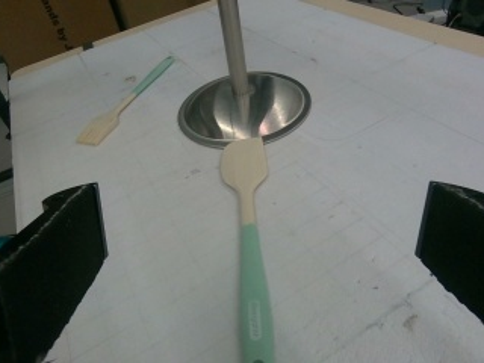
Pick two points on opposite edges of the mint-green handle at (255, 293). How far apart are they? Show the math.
Physical size ≈ 1.7 cm
Endpoints: (240, 294), (267, 293)
Apparent size = √((267 - 240)² + (294 - 293)²) = 27 px
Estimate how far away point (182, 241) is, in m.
0.248
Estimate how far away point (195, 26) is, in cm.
57.2
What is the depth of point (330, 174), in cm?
27.1
